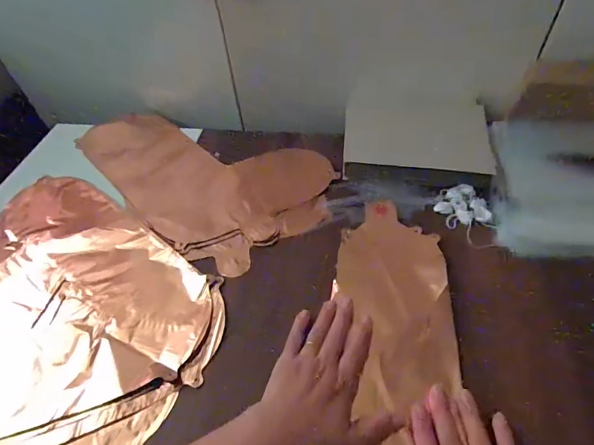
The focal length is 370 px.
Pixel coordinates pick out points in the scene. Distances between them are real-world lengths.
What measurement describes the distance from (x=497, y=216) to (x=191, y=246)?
15.68 inches

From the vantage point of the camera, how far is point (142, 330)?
1.353ft

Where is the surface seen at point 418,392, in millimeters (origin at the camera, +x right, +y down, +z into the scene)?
(114, 160, 351)

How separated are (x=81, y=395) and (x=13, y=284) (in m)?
0.19

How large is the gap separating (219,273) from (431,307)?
9.80 inches

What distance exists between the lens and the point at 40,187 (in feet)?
1.92

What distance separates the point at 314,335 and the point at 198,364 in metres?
0.12

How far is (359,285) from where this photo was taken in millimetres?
433

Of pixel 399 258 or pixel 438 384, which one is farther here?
pixel 399 258

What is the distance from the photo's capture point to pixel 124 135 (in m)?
0.63

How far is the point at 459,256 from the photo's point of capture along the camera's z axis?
44.4 centimetres

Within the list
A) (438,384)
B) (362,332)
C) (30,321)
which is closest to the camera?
(438,384)

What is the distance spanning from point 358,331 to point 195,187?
330 millimetres

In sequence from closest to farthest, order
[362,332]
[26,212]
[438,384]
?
[438,384]
[362,332]
[26,212]

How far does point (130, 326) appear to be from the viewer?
0.42 meters

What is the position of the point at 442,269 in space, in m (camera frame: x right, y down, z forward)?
(0.170, 0.055, 0.435)

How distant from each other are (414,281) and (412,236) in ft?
0.22

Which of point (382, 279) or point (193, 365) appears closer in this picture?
point (193, 365)

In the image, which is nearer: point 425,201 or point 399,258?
point 399,258

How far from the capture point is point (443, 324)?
15.50 inches

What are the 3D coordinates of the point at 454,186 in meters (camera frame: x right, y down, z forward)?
(0.218, -0.049, 0.515)

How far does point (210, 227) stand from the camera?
514 mm

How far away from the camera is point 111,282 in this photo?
0.46 meters
